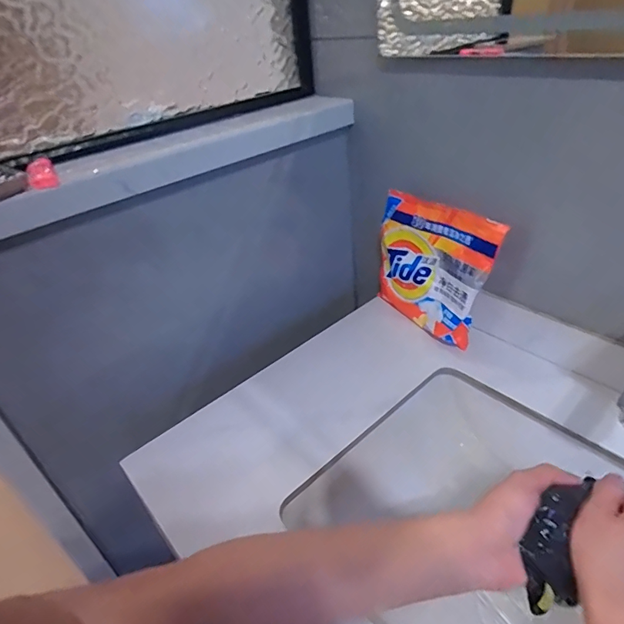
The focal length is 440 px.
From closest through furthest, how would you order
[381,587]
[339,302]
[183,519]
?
[381,587], [183,519], [339,302]

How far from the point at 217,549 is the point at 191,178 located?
1.303 feet

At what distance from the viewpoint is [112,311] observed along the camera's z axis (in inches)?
20.66

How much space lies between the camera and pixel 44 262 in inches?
17.93

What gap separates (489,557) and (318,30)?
70.6 centimetres

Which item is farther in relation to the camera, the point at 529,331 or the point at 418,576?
the point at 529,331

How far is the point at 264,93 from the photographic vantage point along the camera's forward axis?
2.159 feet

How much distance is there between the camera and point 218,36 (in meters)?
0.599

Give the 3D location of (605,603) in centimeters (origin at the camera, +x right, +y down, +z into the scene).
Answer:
(21.8, 21.7, 32.7)

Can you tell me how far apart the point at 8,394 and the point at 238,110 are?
0.472m

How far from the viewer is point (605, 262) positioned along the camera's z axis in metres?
0.522

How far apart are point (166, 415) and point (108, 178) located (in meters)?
0.365

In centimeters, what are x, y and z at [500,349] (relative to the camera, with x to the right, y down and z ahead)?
(26.4, 5.2, 61.8)

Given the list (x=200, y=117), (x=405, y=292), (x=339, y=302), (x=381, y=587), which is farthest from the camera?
(x=339, y=302)

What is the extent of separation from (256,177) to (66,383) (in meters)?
0.359

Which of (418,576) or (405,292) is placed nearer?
(418,576)

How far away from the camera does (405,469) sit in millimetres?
599

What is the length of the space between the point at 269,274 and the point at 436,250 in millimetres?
257

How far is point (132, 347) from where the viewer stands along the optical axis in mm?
572

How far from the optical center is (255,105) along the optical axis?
0.642 m

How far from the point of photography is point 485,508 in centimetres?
37.7

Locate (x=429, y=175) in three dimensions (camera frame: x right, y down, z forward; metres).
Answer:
(0.195, -0.226, 0.730)
